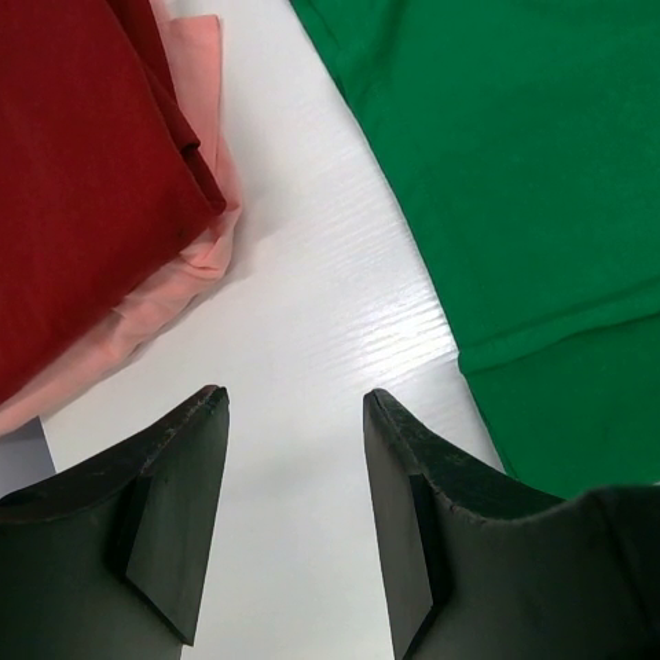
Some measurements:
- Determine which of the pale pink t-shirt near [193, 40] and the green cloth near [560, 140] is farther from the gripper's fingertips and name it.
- The pale pink t-shirt
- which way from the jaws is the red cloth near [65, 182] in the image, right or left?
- Left
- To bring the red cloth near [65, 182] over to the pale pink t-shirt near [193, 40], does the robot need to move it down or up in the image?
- Up
